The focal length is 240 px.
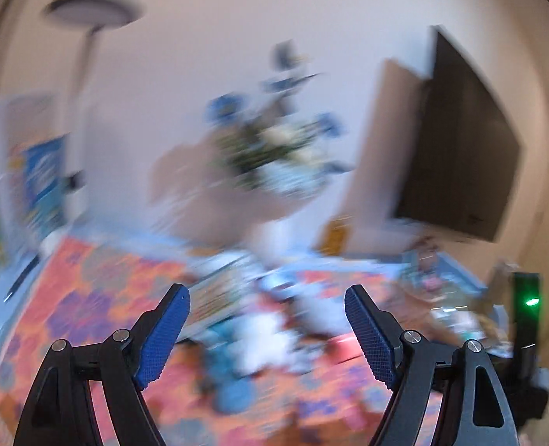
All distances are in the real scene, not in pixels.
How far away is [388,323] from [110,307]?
34.7 cm

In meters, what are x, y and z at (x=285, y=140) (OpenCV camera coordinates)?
(0.019, -0.138, 0.386)

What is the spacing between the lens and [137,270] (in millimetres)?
358

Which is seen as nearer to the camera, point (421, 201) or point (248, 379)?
point (248, 379)

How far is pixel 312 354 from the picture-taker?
0.291 m

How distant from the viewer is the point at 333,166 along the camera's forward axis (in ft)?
1.693

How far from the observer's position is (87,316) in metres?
0.236

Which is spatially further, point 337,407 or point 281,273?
point 281,273

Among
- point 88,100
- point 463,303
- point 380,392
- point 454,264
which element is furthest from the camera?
point 454,264

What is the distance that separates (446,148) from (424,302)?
0.442 m

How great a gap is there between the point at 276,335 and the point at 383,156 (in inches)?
20.00

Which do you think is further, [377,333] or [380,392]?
[380,392]

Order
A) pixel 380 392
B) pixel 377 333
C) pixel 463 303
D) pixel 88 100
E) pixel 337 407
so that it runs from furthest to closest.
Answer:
pixel 463 303
pixel 88 100
pixel 380 392
pixel 337 407
pixel 377 333

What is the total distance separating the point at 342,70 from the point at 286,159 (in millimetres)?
261

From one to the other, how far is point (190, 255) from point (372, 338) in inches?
16.64

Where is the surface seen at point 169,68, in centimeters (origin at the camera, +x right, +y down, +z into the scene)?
(-19.5, -29.1, 34.9)

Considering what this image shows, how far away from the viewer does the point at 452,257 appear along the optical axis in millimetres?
894

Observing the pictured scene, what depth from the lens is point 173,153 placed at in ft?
1.405

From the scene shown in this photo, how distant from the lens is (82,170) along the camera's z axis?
37.4cm

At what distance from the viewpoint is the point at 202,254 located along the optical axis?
1.530 ft

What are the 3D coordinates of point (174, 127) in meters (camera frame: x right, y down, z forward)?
(-0.192, -0.186, 0.407)

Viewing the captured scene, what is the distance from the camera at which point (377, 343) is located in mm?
75

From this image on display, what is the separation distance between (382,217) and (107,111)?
73.9 cm
